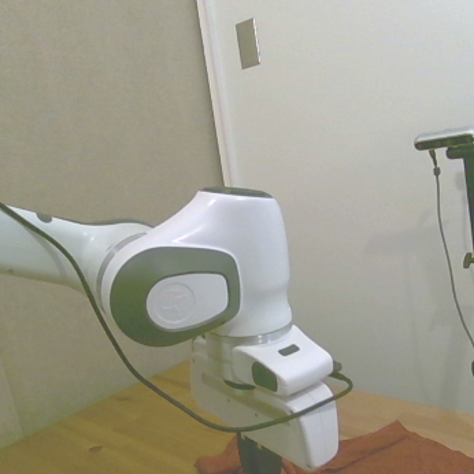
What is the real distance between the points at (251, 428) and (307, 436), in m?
0.09
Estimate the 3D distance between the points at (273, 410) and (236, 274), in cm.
14.5
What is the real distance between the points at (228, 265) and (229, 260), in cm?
0.5
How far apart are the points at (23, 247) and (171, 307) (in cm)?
15.7
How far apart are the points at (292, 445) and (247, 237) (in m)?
0.20
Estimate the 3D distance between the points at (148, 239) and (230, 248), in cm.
7.0
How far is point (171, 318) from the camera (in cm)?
43.7
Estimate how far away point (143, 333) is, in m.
0.44
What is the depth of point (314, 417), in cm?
48.1
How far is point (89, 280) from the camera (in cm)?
50.2
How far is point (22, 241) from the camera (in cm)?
47.7
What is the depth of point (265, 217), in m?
0.47
